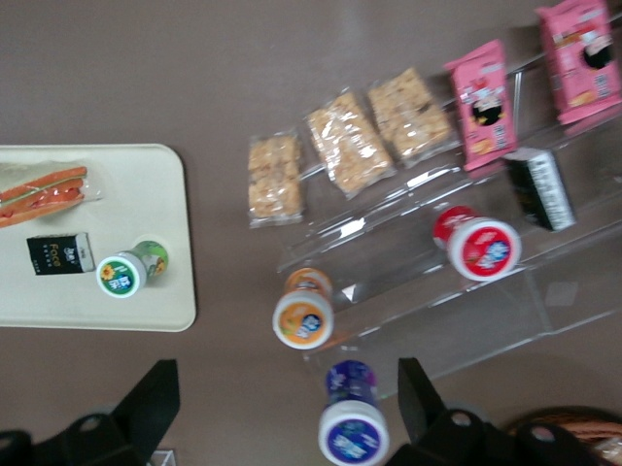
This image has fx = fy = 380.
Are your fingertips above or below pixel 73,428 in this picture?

The fingertips appear above pixel 73,428 in the picture.

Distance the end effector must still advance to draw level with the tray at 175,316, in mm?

The tray at 175,316: 374 mm.

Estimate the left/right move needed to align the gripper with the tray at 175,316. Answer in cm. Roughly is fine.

Estimate: 20 cm left.

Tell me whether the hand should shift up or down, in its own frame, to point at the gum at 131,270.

Shift down.

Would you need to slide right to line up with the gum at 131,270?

no

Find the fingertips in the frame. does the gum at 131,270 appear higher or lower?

In the frame, the gum at 131,270 appears higher than the fingertips.

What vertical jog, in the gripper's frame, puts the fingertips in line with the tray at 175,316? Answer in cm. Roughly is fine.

Go 12 cm down.

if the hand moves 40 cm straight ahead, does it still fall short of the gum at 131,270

no

